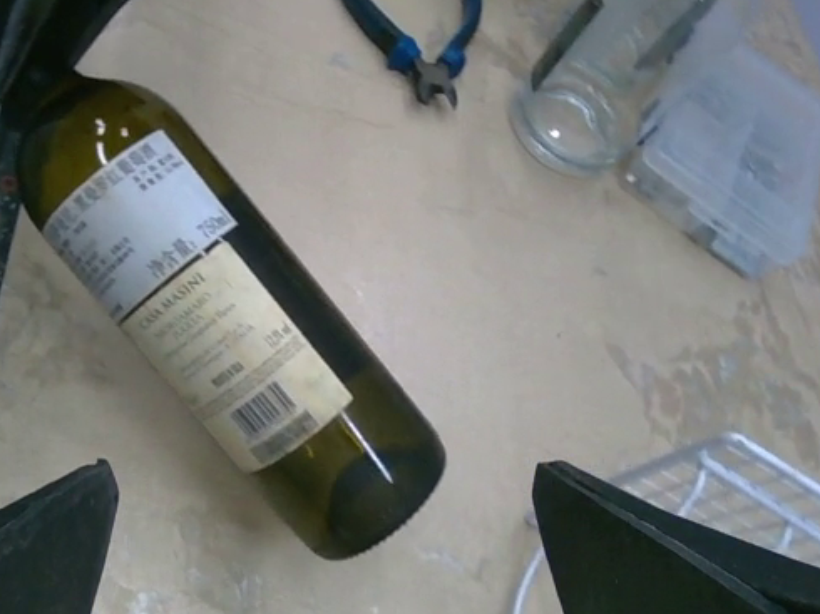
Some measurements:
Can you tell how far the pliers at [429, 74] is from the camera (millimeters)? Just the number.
509
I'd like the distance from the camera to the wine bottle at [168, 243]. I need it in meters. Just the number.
0.263
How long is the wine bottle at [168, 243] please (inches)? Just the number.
8.4
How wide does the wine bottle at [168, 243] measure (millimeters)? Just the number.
67
